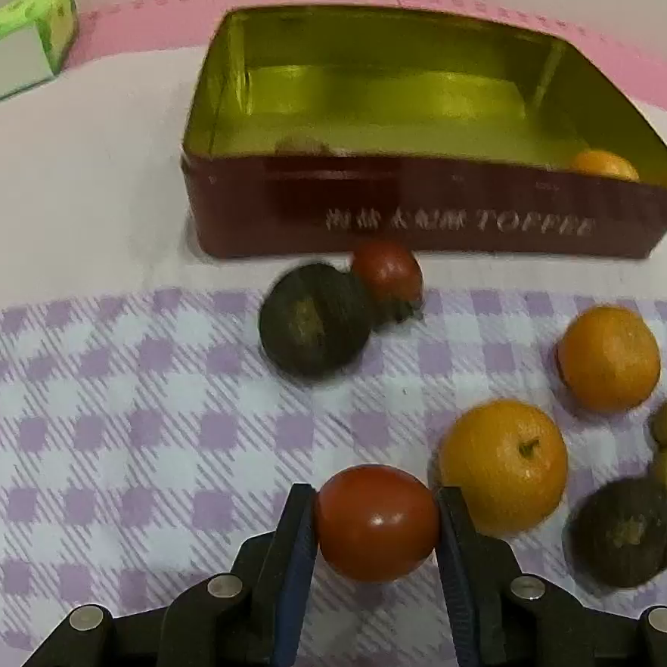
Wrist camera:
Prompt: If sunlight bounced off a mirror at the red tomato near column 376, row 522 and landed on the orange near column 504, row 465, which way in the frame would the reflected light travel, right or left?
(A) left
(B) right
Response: (B)

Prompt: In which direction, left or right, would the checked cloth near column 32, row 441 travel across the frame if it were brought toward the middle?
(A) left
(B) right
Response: (B)

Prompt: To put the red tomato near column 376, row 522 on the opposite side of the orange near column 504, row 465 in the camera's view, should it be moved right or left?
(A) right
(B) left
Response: (A)

